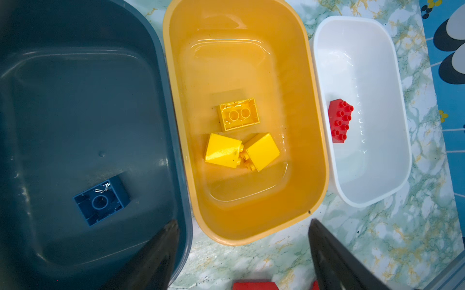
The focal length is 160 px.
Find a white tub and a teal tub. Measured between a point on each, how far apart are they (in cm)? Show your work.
White tub: pixel (364, 75), depth ≈ 29.3 cm
Teal tub: pixel (75, 100), depth ≈ 17.2 cm
Difference in the image plane ≈ 40.2 cm
Depth difference = 29.3 - 17.2 = 12.1 cm
Total distance = √(difference in the image plane² + depth difference²) = √(40.2² + 12.1²) = 42.0 cm
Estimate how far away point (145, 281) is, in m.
0.067
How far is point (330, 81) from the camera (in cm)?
28.9
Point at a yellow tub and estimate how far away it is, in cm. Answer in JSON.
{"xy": [227, 62], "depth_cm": 22.9}
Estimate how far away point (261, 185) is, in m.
0.238
